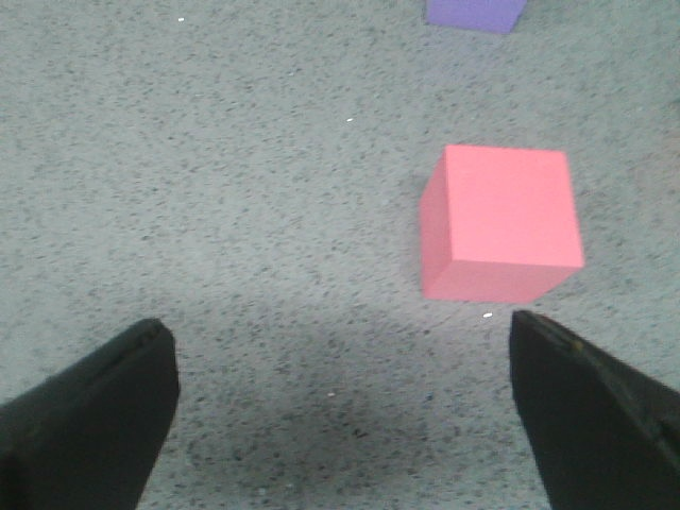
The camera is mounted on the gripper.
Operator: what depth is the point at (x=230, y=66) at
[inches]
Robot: 13.4 in
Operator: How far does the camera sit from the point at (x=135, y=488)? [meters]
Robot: 0.088 m
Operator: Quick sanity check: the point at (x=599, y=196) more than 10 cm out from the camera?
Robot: Yes
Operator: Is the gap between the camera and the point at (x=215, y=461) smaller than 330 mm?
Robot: Yes
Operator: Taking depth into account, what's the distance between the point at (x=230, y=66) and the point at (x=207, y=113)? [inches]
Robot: 1.6 in
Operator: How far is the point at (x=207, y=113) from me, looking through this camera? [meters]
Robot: 0.325 m
